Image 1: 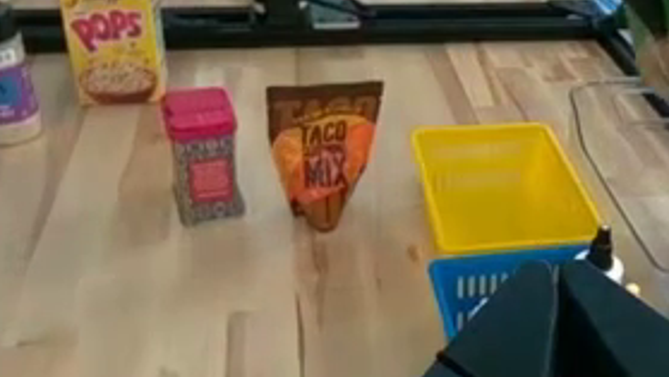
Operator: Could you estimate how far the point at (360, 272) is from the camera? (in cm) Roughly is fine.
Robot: 56 cm.
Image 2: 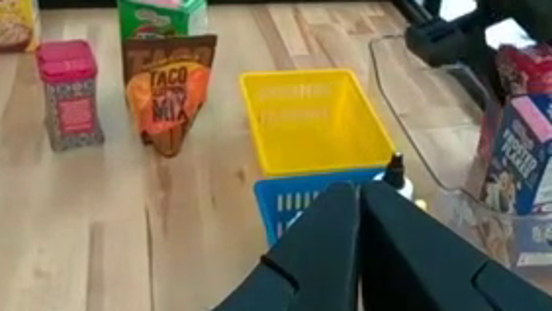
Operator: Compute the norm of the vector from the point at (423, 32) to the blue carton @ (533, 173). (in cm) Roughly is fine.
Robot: 15 cm.
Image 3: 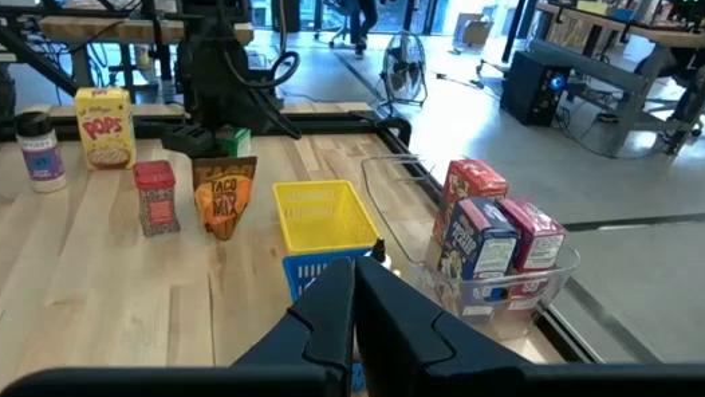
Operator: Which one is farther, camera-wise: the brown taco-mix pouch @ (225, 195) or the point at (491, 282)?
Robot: The brown taco-mix pouch @ (225, 195).
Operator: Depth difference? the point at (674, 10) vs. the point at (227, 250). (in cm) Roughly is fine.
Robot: 225 cm.
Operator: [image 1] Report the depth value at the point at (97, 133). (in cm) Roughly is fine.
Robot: 72 cm.
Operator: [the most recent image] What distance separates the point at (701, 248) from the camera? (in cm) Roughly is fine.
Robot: 229 cm.
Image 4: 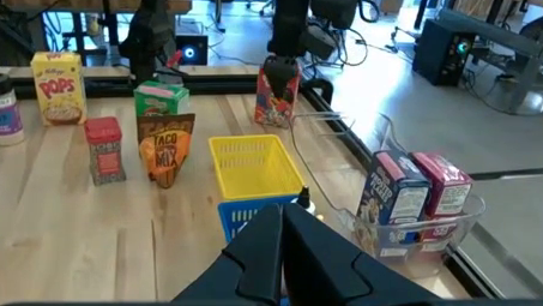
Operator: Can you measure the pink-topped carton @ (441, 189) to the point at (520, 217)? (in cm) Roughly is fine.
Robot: 193 cm.
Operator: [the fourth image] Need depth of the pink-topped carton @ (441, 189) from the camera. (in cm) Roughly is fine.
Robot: 44 cm.
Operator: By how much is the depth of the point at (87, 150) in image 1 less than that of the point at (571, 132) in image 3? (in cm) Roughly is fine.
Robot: 267 cm.
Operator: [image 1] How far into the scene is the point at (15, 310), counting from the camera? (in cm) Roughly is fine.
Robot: 54 cm.
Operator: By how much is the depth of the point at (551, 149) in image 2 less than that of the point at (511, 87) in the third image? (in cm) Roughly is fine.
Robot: 304 cm.
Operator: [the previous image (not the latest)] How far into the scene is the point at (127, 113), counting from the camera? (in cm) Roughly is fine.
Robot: 65 cm.
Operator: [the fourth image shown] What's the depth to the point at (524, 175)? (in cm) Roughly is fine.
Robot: 236 cm.
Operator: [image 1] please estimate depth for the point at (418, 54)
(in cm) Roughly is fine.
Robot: 85 cm.
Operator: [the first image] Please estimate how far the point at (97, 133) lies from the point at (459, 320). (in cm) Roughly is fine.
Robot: 40 cm.
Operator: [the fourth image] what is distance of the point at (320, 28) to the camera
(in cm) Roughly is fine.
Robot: 68 cm.
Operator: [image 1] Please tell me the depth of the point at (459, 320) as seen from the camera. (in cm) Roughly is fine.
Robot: 46 cm.
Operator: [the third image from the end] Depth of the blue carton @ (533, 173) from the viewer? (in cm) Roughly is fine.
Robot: 43 cm.
